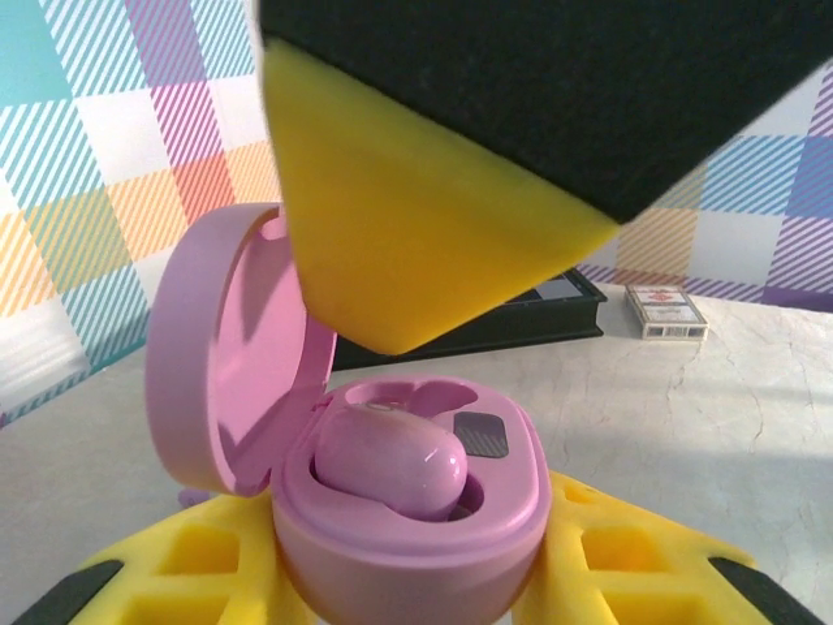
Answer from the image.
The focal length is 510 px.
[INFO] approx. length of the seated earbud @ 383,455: 20mm
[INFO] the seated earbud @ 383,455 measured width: 13mm
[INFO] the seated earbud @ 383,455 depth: 65mm
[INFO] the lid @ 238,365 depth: 78mm
